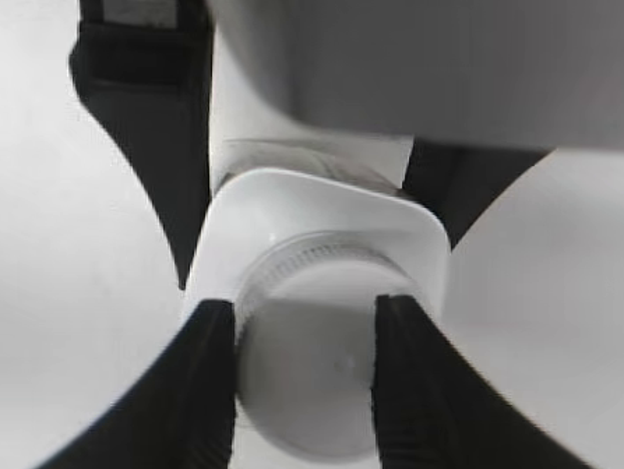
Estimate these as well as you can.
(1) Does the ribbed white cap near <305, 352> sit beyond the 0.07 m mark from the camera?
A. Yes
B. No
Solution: A
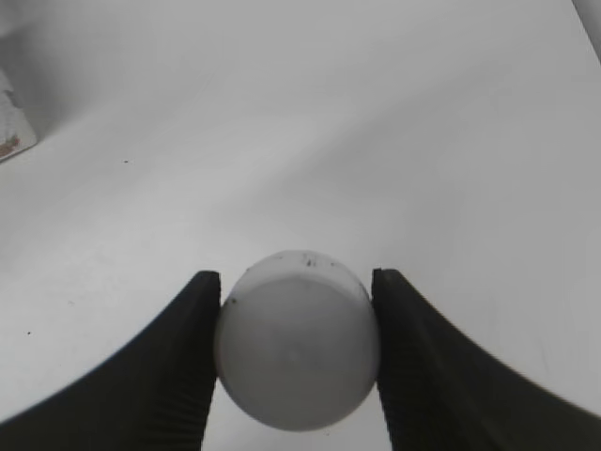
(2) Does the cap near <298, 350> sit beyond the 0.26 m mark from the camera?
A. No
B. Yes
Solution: A
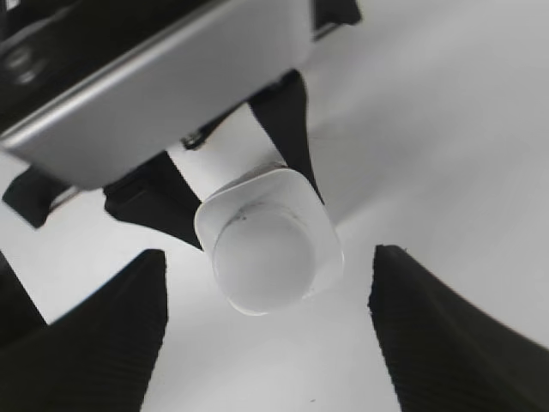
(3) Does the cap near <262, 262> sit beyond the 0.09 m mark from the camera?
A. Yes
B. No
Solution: A
